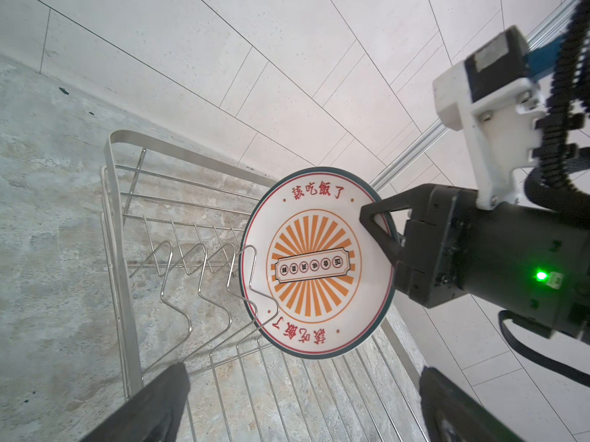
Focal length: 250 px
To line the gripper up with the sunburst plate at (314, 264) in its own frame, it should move 11mm right and 71mm down.
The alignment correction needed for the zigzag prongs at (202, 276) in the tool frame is 122mm left and 89mm down.
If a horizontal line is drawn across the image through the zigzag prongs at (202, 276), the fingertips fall below it.
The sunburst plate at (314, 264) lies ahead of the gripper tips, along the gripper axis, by 175mm.
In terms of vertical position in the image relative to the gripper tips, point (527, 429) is further down.
